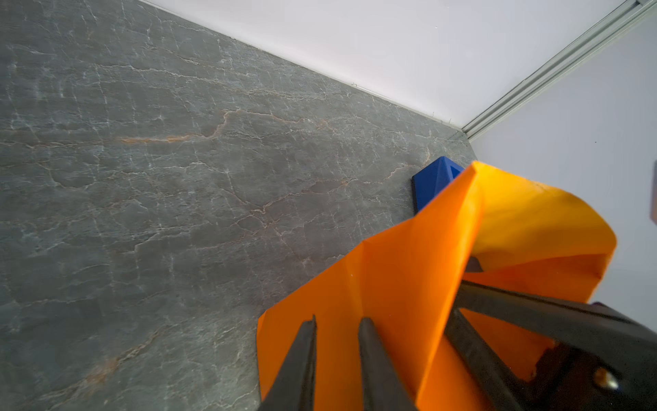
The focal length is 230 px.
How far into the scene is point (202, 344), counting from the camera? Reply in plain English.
Looks like 6.9 inches.
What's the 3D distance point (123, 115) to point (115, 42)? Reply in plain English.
Straight line: 3.5 inches.
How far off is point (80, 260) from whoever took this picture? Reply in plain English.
6.3 inches, roughly.
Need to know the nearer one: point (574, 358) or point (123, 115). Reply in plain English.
Should be point (574, 358).
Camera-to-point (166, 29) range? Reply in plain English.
About 11.0 inches from the camera.
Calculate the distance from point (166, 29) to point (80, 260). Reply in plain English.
Roughly 10.4 inches in a straight line.
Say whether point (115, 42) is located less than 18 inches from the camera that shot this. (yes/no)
Yes.
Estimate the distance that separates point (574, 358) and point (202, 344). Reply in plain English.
Roughly 8.7 inches in a straight line.
